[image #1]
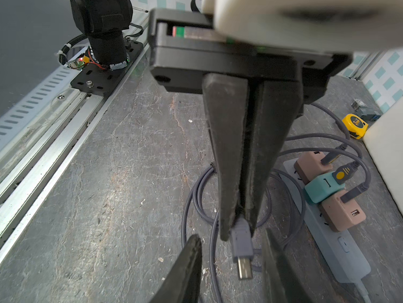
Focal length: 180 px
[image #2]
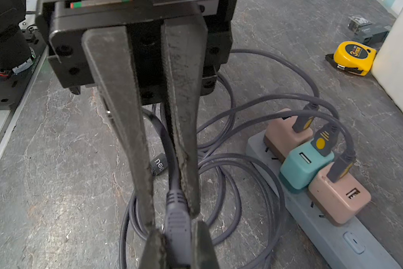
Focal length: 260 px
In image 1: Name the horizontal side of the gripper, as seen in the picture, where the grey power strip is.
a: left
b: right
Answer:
b: right
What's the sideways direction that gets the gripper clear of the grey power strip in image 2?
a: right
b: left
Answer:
b: left
